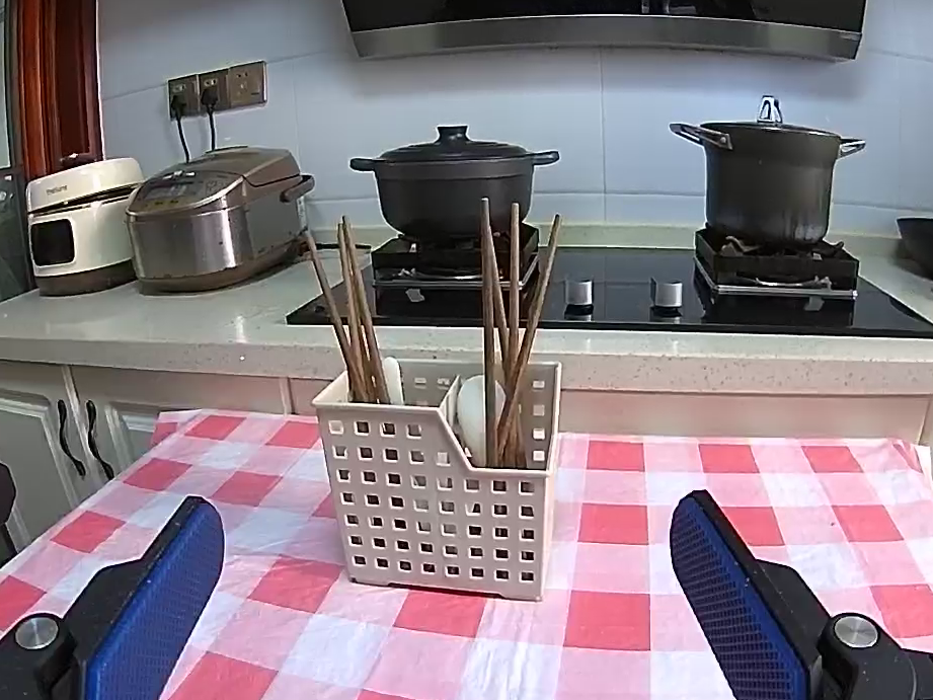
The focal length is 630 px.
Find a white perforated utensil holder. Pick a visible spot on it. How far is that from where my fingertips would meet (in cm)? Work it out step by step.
Where the fingertips would meet: pixel (453, 512), depth ≈ 12.9 cm
White perforated utensil holder: pixel (424, 518), depth ≈ 39.4 cm
Forward = object depth − fingertip depth = 39.4 − 12.9 = 26.5 cm
Right of the fingertips ≈ -1.6 cm
Down from the fingertips ≈ 7.9 cm
Distance = √(forward² + right² + down²) = √(26.5² + (-1.6)² + 7.9²) = 27.7 cm
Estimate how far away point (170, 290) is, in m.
0.978
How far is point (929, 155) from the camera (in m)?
0.923
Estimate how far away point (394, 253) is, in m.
0.851
